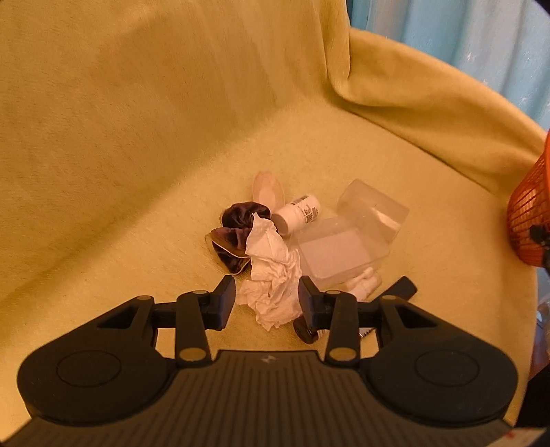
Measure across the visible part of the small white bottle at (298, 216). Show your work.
Physical size ≈ 2.5 cm
Endpoints: (290, 202), (303, 226)
Size in the image = √((303 - 290)² + (226 - 202)²) = 27 px
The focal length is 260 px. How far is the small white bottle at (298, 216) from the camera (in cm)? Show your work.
Depth = focal length × physical size / size in the image = 260 × 2.5 / 27 = 24.1 cm
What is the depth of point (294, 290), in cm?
17.3
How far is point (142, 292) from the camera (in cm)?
20.3
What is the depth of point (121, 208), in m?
0.233
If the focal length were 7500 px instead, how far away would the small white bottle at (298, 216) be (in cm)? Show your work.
Depth = focal length × physical size / size in the image = 7500 × 2.5 / 27 = 694.4 cm
